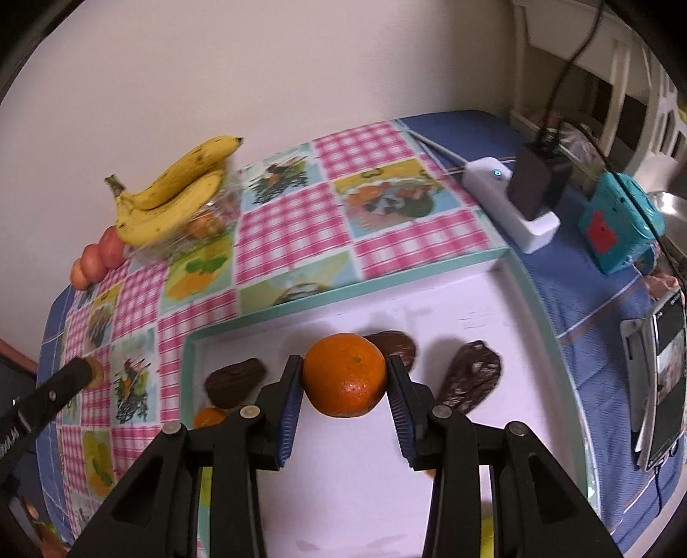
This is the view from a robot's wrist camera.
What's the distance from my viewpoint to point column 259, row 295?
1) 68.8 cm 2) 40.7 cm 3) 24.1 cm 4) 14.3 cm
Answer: 3) 24.1 cm
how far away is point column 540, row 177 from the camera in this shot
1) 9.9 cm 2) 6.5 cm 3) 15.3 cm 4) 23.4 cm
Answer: 3) 15.3 cm
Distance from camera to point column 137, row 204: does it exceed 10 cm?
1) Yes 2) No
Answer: 1) Yes
